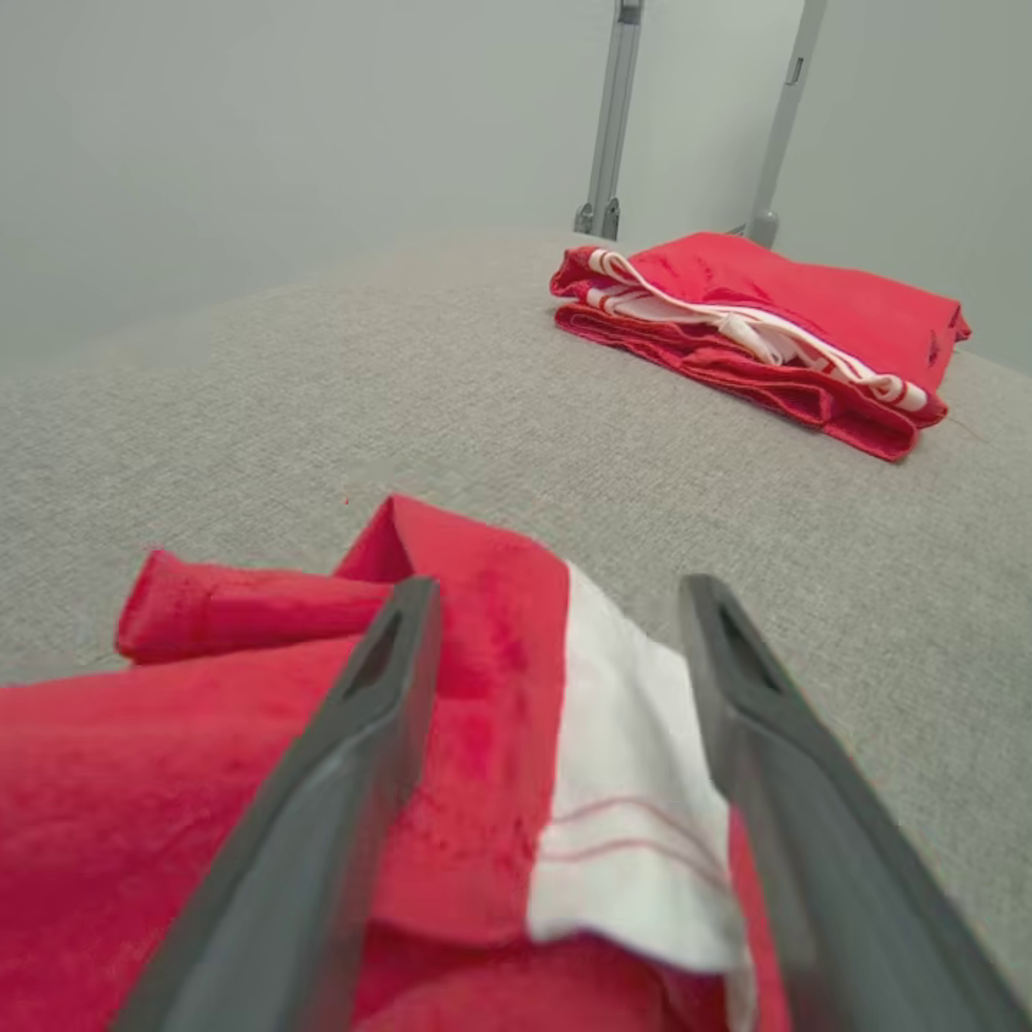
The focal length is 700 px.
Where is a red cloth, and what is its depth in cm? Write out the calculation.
Location: (682, 303)
Edges: (565, 257), (938, 386)
Span in the image = √((938 - 565)² + (386 - 257)²) = 395 px
Physical span ≈ 18.8 cm
Depth = focal length × physical span / span in the image = 700 × 18.8 / 395 = 33.3 cm
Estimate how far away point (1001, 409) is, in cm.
36.9
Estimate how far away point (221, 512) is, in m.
0.20
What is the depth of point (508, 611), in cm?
12.9
